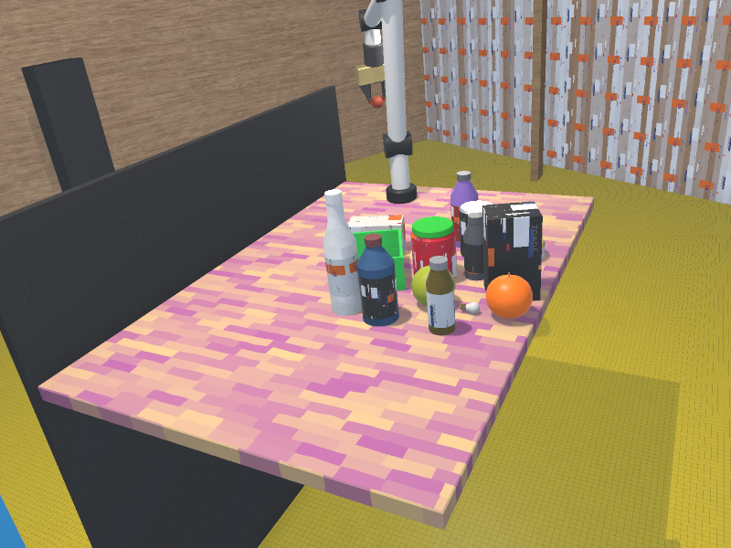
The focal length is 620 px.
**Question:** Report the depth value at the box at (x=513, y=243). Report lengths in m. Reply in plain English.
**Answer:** About 1.076 meters.

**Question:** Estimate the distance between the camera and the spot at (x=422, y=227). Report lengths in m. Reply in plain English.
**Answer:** It's about 1.184 meters away.

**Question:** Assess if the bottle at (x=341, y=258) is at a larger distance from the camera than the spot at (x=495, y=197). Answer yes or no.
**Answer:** no

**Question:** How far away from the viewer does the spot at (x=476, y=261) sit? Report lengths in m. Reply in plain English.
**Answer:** The depth is 1.199 meters.

